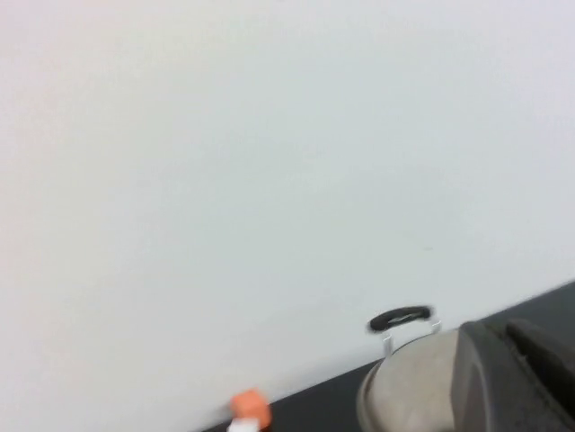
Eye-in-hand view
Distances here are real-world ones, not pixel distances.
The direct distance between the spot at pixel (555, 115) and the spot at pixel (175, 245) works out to 0.556 metres.
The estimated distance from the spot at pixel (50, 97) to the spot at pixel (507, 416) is 0.500 metres.
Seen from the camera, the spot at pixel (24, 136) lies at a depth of 0.495 metres.
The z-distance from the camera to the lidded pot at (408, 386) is 0.472 metres.
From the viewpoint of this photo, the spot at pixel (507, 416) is 0.076 metres away.
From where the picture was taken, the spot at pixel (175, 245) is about 0.591 metres away.
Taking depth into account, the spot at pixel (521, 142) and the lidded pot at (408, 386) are 0.442 metres apart.
